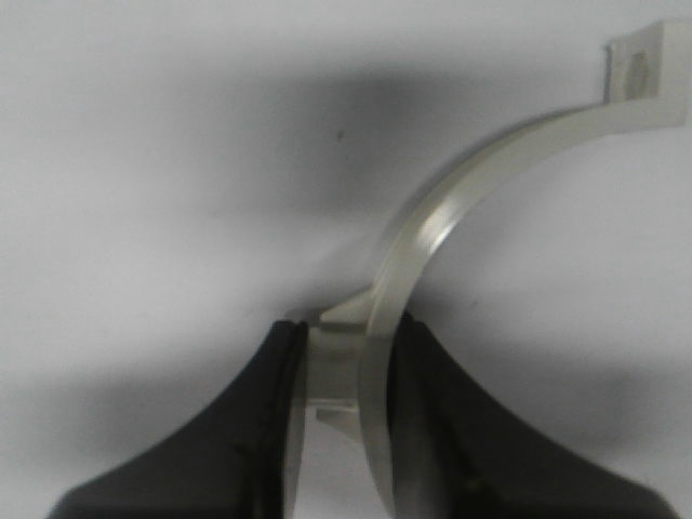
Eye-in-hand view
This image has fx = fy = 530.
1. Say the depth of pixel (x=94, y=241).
126 millimetres
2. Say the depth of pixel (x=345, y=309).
125 millimetres
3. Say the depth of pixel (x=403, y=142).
129 millimetres
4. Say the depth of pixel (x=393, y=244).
128 millimetres
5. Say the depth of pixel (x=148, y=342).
130 millimetres
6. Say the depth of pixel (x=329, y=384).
125 millimetres
